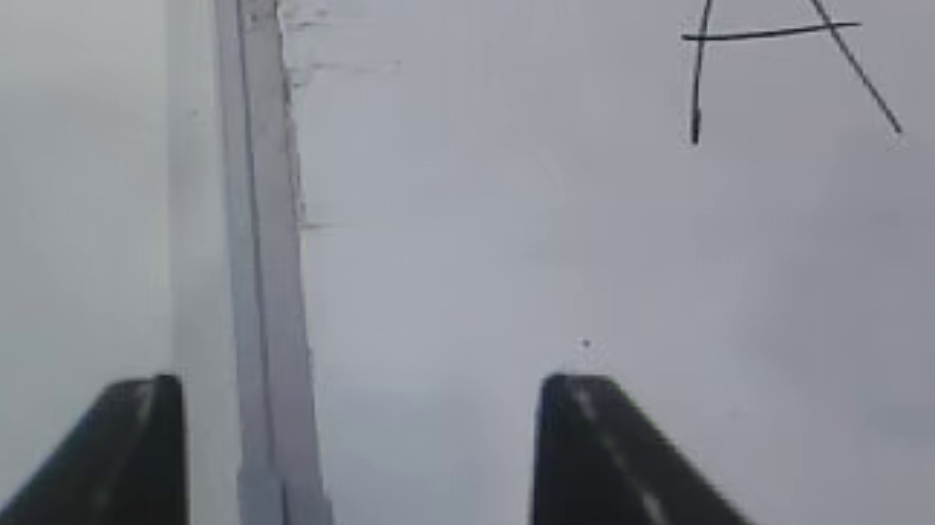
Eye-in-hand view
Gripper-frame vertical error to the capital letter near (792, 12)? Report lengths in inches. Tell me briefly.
Go 1.8 in down.
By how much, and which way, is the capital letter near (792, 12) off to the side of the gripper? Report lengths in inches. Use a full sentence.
The side offset from the fingertips to the capital letter near (792, 12) works out to 4.9 in to the right.
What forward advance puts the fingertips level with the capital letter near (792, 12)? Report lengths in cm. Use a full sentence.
In the pointing direction, the distance still to close between the jaws and the capital letter near (792, 12) is 28.0 cm.
